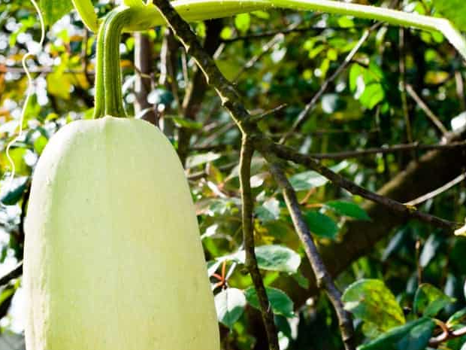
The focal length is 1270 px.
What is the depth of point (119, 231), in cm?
92.9
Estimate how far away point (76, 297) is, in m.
0.921
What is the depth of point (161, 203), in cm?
95.3
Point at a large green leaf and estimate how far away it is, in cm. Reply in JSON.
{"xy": [397, 345], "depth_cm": 90.3}
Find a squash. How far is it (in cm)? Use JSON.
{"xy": [117, 291], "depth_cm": 91.6}
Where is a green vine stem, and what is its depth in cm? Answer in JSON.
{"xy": [110, 65], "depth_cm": 100.3}
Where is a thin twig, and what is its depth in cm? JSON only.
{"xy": [252, 260], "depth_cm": 107.6}
